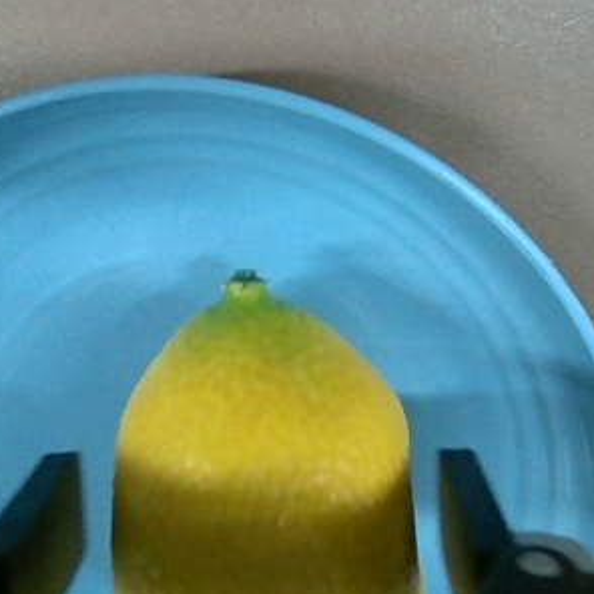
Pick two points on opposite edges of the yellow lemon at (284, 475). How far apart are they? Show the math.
Physical size ≈ 5.4 cm
Edges: (115, 475), (410, 475)
Apparent size = 410 - 115 = 295 px
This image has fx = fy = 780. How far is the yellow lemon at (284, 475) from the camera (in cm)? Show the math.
Distance from the camera = focal length × physical size / apparent size = 780 × 5.4 / 295 = 14.3 cm
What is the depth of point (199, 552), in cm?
12.9
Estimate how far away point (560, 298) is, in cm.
15.1
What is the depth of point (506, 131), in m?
0.178
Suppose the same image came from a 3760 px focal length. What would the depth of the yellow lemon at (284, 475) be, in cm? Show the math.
Distance from the camera = focal length × physical size / apparent size = 3760 × 5.4 / 295 = 68.8 cm
